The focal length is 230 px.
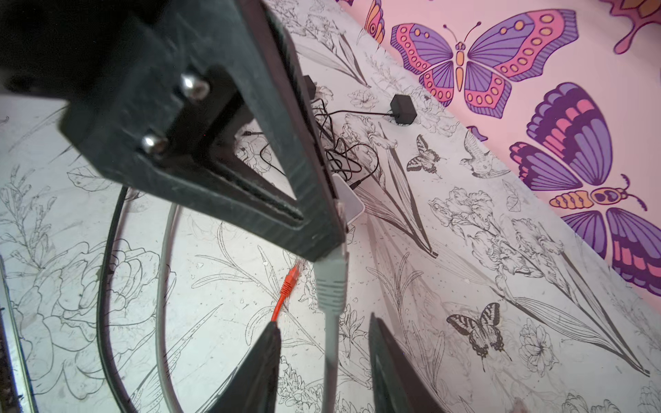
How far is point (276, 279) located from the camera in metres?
0.285

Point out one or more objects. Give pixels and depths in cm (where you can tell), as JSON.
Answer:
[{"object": "black power adapter", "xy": [402, 108], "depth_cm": 44.2}, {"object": "white switch", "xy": [350, 204]}]

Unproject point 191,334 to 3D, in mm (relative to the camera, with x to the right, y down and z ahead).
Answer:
(-139, 131, 244)

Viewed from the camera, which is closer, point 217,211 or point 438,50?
point 217,211

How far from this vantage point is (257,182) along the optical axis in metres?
0.095

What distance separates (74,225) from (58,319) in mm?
95

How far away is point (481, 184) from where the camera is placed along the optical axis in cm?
43.3

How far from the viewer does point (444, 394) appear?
0.878 ft

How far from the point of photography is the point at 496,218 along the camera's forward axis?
0.403 m

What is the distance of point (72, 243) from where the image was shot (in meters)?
0.259

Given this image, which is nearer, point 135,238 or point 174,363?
point 174,363

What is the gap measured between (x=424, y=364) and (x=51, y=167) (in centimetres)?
50.9

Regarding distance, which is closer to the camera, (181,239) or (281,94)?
(281,94)

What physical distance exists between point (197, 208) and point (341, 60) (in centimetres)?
53.3

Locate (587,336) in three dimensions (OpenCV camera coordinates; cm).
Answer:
(38.4, 18.4, 33.9)

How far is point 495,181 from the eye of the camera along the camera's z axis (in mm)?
444

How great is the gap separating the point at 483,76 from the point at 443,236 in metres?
0.318

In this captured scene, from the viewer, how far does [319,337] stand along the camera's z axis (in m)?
0.267
